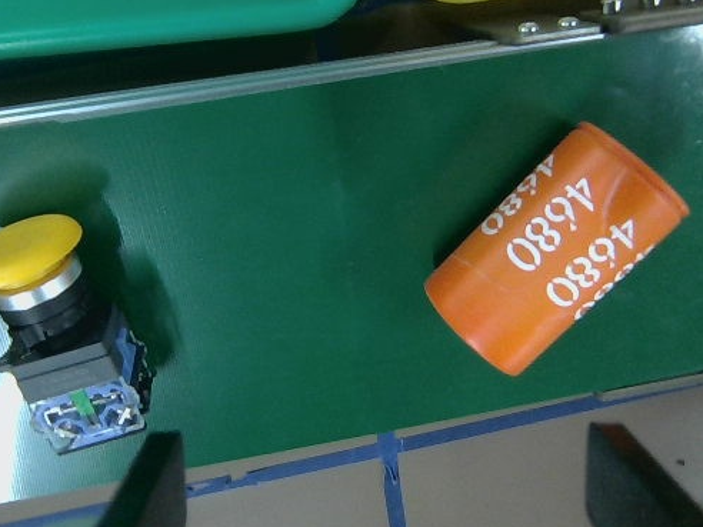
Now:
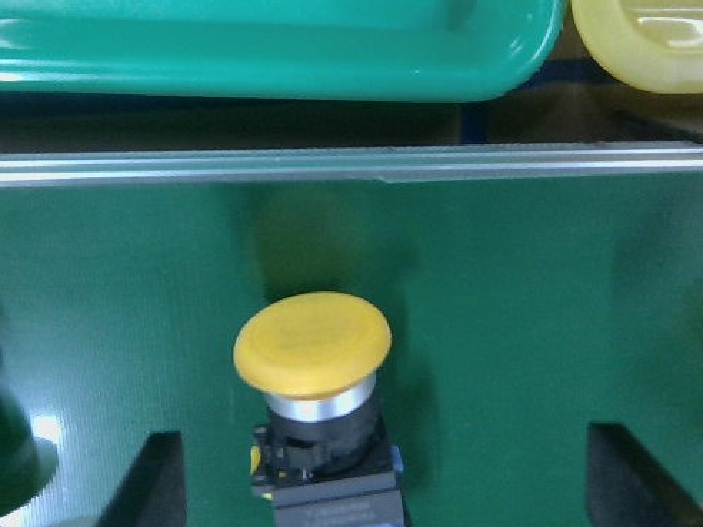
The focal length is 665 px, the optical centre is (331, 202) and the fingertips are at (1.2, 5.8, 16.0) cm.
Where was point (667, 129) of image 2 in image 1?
[472, 31]
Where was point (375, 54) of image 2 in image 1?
[225, 0]
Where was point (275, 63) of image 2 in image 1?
[143, 17]
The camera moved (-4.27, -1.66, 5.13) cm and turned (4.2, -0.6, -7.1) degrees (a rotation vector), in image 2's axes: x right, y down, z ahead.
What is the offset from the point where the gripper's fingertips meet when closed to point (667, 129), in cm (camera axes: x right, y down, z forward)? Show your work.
Match in image 1: (472, 31)
Lens distortion: small
With the camera's turn undone = (472, 31) rotated by (-4.2, 0.6, 7.1) degrees = (494, 100)
Parallax in x = 494 - 667 = -173 px
Pixels from centre = 494 - 331 = 163 px
Depth = (focal length · move right - pixels from centre · move ahead) / parallax = (665 · (-4.27) - 163 · 5.13) / (-173) = (-2839.55 - 836.19) / (-173) = -3675.74 / (-173) = 21.2 cm
Right of the camera = (x - centre x) · depth / focal length = (667 - 331) · 21.2 / 665 = 10.7 cm
Down from the camera = (y - centre y) · depth / focal length = (129 - 202) · 21.2 / 665 = -2.3 cm
Offset = (right, down, depth) - fingertips = (10.7, -2.3, 21.2) - (1.2, 5.8, 16.0) = (9.5, -8.1, 5.2) cm
Between the fingers? no
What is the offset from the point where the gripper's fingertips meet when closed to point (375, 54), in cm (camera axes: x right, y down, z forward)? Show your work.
Match in image 1: (225, 0)
Lens distortion: small
With the camera's turn undone = (225, 0) rotated by (-4.2, 0.6, 7.1) degrees = (256, 42)
Parallax in x = 256 - 375 = -119 px
Pixels from centre = 256 - 331 = -75 px
Depth = (focal length · move right - pixels from centre · move ahead) / parallax = (665 · (-4.27) - (-75) · 5.13) / (-119) = (-2839.55 - (-384.75)) / (-119) = -2454.8 / (-119) = 20.6 cm
Right of the camera = (x - centre x) · depth / focal length = (375 - 331) · 20.6 / 665 = 1.4 cm
Down from the camera = (y - centre y) · depth / focal length = (54 - 202) · 20.6 / 665 = -4.6 cm
Offset = (right, down, depth) - fingertips = (1.4, -4.6, 20.6) - (1.2, 5.8, 16.0) = (0.2, -10.4, 4.6) cm
Between the fingers? no
